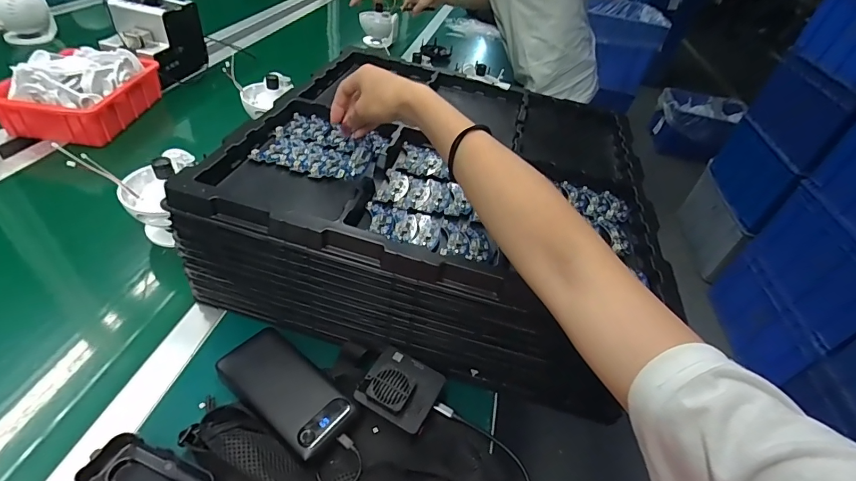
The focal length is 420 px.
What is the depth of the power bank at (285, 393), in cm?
43.9
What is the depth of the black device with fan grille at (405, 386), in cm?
44.3
